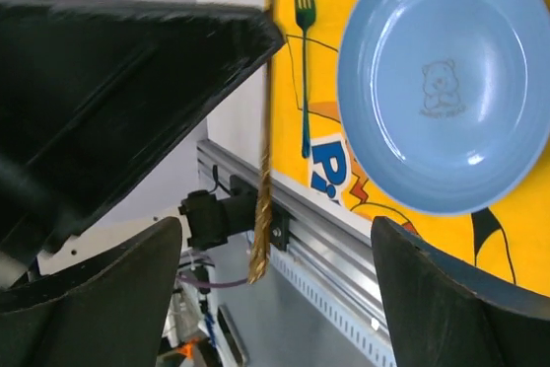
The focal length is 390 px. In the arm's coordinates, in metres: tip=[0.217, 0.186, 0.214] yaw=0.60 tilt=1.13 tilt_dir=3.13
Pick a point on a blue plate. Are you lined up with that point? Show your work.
Blue plate: at (450, 67)
Where the gripper would land if lowered vertically: (528, 154)
Gap right in the picture ≈ -0.078 m
Gap up in the picture ≈ 0.046 m
Picture right, in the arm's axes = (cos(yaw), sin(yaw)) = (cos(0.60), sin(0.60)) = (0.825, 0.565)
Picture up, in the arm's axes = (-sin(yaw), cos(yaw)) = (-0.565, 0.825)
Move = gap right × picture right + gap up × picture up = -0.078 × (0.825, 0.565) + 0.046 × (-0.565, 0.825) = (-0.090, -0.006) m
New position = tip + move = (0.217, 0.186) + (-0.090, -0.006) = (0.127, 0.180) m
Length of the move = √((-0.090)² + (-0.006)²) = 0.090 m
Lined up (within 0.02 m)? 0.090 ≥ 0.02, so no
